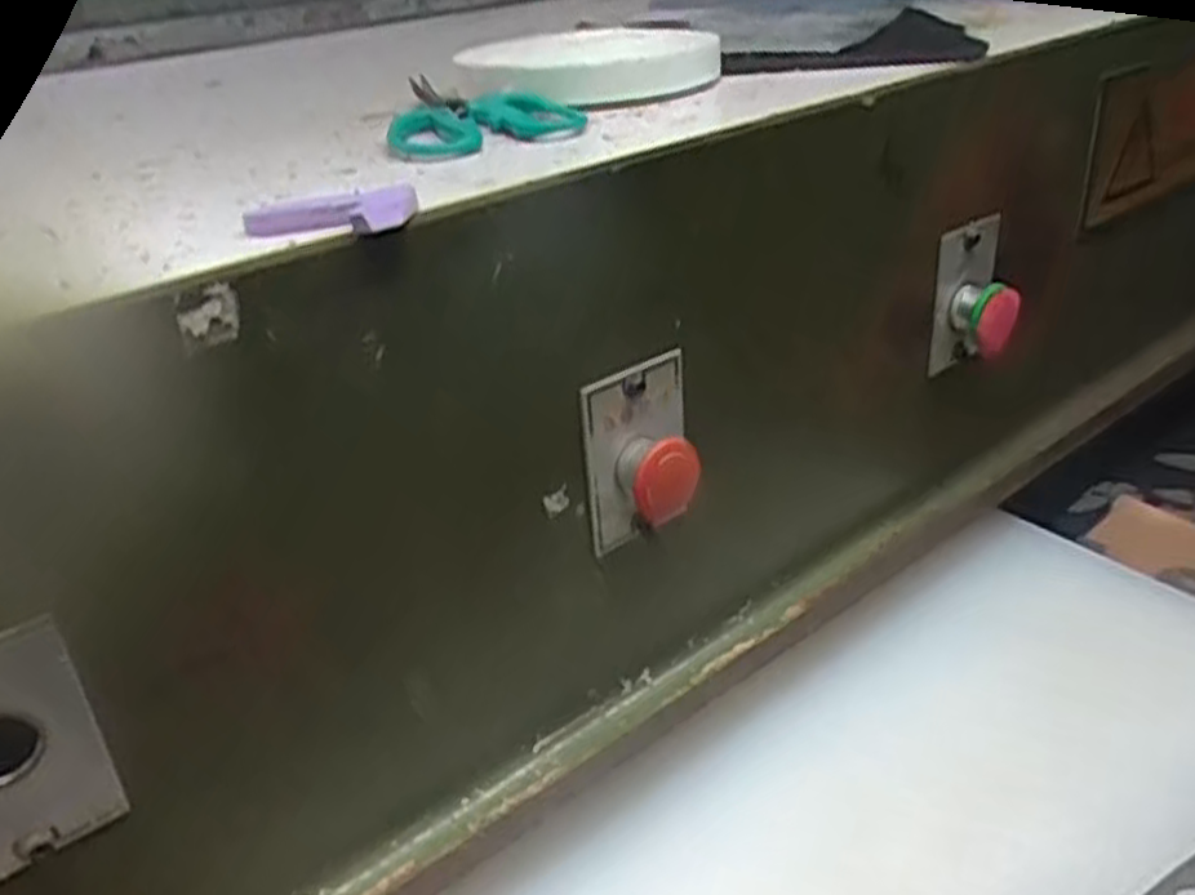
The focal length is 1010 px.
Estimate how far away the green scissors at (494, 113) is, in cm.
51.7
